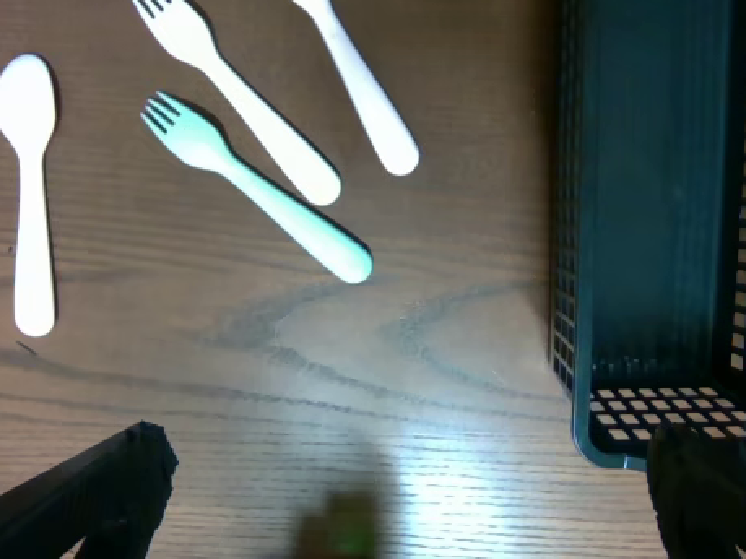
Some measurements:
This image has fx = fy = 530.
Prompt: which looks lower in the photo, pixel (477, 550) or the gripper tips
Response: pixel (477, 550)

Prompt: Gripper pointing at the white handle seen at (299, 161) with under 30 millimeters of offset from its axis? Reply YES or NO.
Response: NO

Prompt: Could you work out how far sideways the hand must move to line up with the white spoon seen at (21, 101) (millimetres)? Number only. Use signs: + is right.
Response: -215

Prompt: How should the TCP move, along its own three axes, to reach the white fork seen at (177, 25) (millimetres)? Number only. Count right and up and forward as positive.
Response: (-125, 65, 249)

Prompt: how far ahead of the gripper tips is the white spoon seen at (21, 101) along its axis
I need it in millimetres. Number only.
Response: 234

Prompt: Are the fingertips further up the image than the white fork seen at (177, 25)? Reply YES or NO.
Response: NO

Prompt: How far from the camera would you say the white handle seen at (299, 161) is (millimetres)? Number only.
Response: 302

